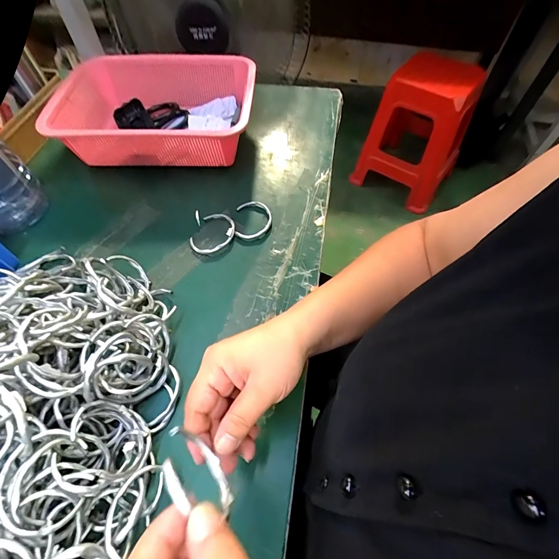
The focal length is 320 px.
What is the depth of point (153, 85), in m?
0.477
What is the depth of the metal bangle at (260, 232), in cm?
44.9
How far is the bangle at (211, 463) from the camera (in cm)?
18.9
